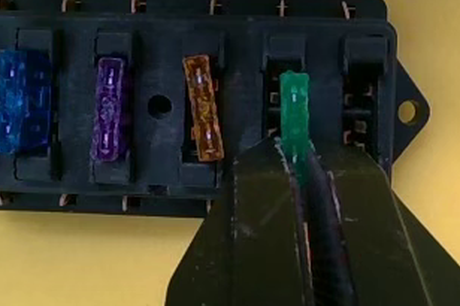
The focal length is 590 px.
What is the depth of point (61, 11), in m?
0.13
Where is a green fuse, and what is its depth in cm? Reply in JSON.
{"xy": [296, 144], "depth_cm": 10.3}
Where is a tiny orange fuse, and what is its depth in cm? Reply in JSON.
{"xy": [206, 133], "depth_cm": 12.0}
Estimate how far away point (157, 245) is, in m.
0.14
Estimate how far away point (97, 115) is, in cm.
12.2
